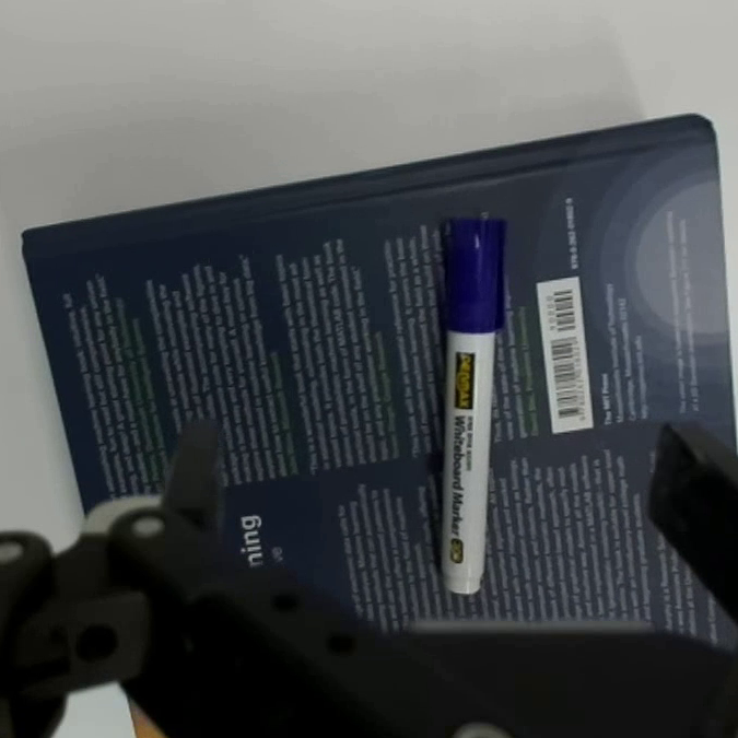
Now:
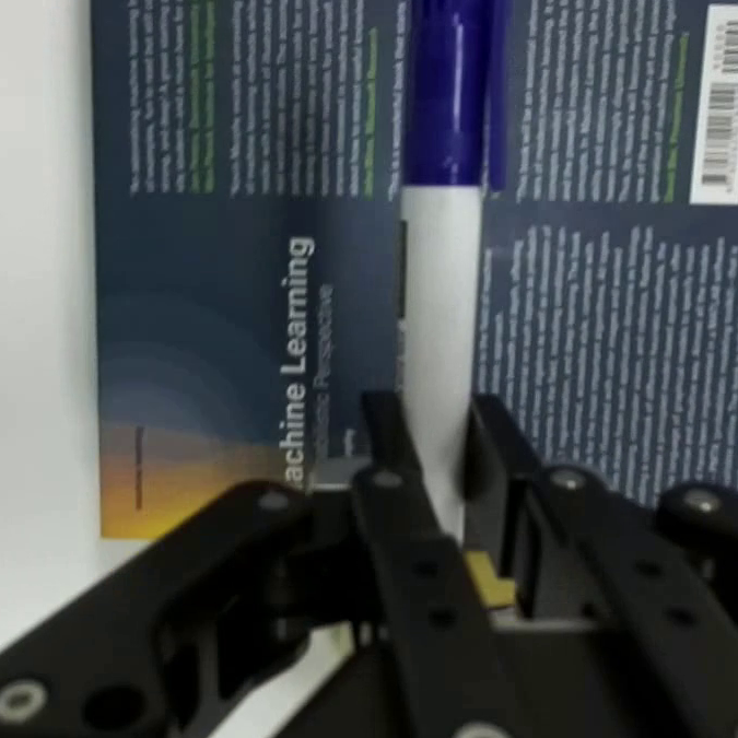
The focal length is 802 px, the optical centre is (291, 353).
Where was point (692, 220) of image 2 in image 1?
[557, 446]
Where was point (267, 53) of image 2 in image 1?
[194, 385]
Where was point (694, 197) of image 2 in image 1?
[556, 428]
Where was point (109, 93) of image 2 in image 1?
[79, 437]
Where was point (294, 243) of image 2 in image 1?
[245, 520]
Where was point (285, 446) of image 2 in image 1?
hidden
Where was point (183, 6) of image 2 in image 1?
[122, 364]
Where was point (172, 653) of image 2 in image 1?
on the gripper
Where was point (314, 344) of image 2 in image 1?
hidden
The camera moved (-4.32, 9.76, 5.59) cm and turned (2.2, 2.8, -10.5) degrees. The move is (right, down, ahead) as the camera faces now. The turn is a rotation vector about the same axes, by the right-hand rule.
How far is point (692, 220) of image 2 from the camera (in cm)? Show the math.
In image 1: (557, 446)
Lens distortion: small
Corrected for the turn = (557, 446) rotated by (-2.2, -2.8, 10.5) degrees = (492, 519)
Disparity in y = 519 - 220 = 299 px
Pixels from centre = 519 - 353 = 166 px
Depth = (focal length * move down - pixels from centre * move ahead) / disparity = (802 * 9.76 - 166 * 5.59) / 299 = (7827.52 - 927.94) / 299 = 6899.58 / 299 = 23.1 cm
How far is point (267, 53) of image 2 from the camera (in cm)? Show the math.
In image 1: (194, 385)
Lens distortion: small
Corrected for the turn = (194, 385) rotated by (-2.2, -2.8, 10.5) degrees = (147, 394)
Disparity in y = 394 - 53 = 341 px
Pixels from centre = 394 - 353 = 41 px
Depth = (focal length * move down - pixels from centre * move ahead) / disparity = (802 * 9.76 - 41 * 5.59) / 341 = (7827.52 - 229.19) / 341 = 7598.33 / 341 = 22.3 cm
